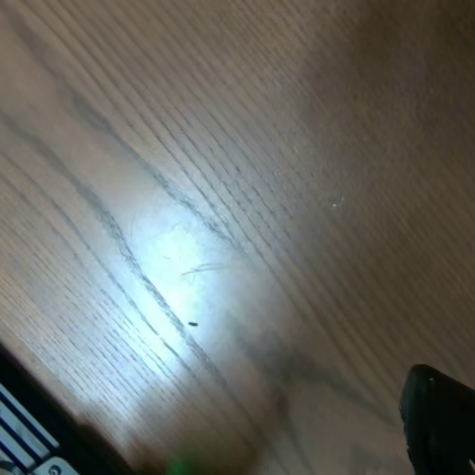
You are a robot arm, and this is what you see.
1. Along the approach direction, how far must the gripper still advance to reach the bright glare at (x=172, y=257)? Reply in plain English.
Roughly 172 mm.
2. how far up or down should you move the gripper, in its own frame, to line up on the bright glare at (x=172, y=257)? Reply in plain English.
You'd move 61 mm down.
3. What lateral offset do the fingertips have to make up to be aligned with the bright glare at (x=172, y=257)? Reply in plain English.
Close to 10 mm to the left.
